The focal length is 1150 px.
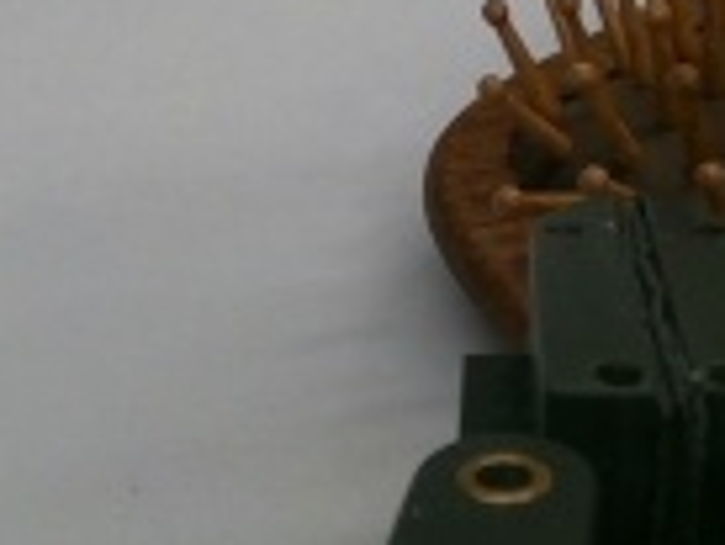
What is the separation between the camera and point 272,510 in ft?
0.430

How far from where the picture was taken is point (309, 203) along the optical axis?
0.517 feet

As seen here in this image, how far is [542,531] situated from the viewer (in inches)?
2.59

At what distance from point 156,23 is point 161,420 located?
0.070 metres

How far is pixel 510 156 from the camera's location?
0.136m

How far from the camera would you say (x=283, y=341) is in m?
0.144

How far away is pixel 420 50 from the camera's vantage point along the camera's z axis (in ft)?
0.577

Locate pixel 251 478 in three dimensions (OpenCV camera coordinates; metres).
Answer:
(-0.012, 0.023, 0.134)

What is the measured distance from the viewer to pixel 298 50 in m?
0.177

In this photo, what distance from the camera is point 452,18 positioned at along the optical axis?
0.179 m

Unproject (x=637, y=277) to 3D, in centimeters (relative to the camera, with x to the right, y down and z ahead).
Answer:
(2.3, 0.0, 9.2)

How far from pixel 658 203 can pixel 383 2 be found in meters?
0.090

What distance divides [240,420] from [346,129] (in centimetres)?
4.8

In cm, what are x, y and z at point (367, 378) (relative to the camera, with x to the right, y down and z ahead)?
(0.1, 1.3, 14.1)

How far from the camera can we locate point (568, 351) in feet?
0.267

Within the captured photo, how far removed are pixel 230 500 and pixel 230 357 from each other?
1.9cm
